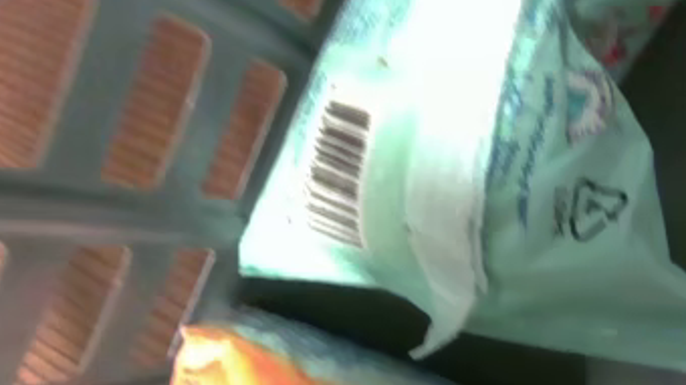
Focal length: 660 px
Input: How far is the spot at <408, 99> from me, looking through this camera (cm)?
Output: 9.6
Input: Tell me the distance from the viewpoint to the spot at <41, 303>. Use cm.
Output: 9.8
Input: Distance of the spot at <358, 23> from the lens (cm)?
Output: 11.2
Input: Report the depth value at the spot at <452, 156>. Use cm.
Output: 9.0
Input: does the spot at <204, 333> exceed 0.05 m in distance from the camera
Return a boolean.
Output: true
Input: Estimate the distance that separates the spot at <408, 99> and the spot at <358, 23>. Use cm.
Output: 2.3
